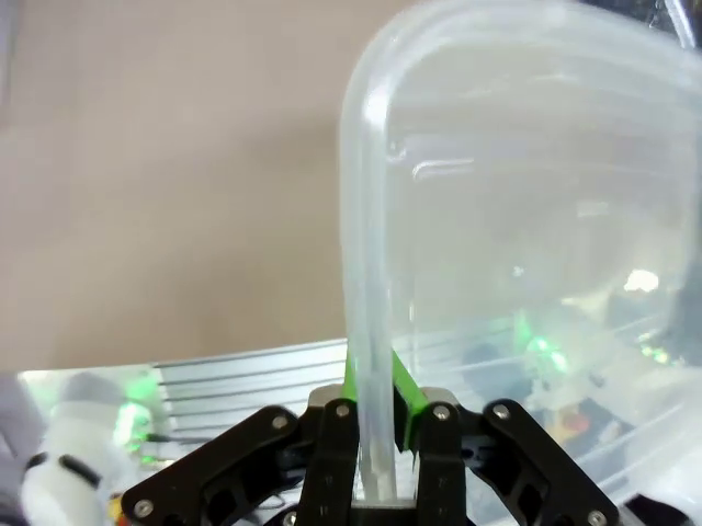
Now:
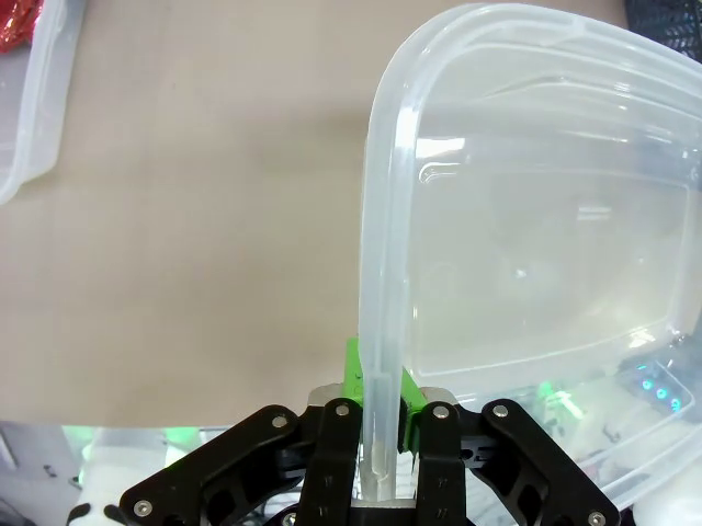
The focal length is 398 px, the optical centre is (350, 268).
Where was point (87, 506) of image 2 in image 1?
[43, 455]
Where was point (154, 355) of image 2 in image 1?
[90, 288]
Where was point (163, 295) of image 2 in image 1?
[96, 224]
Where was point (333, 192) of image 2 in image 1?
[252, 109]
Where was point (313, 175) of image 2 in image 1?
[231, 95]
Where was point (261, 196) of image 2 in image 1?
[182, 119]
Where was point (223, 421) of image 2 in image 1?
[160, 357]
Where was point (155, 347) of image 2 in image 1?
[90, 280]
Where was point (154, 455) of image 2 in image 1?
[114, 410]
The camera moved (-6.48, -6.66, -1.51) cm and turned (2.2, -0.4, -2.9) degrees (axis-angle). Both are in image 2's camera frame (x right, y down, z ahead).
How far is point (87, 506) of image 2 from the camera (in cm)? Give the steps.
In image 1: (43, 455)
Lens distortion: too large to triangulate
Depth by eye ≈ 33.9 cm
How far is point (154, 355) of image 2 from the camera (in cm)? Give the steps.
In image 1: (90, 288)
Lens distortion: too large to triangulate
Depth by eye ≈ 35.5 cm
